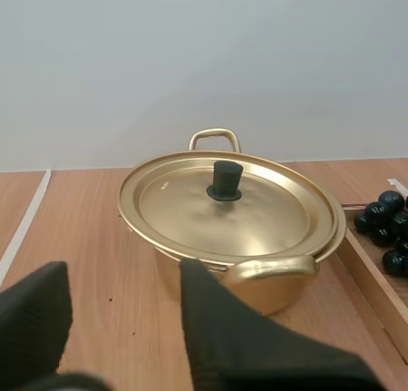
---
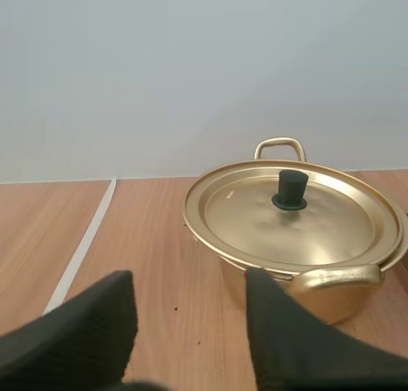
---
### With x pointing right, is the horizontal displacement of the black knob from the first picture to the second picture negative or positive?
Positive

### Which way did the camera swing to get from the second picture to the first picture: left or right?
Right

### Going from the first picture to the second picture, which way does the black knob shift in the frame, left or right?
Right

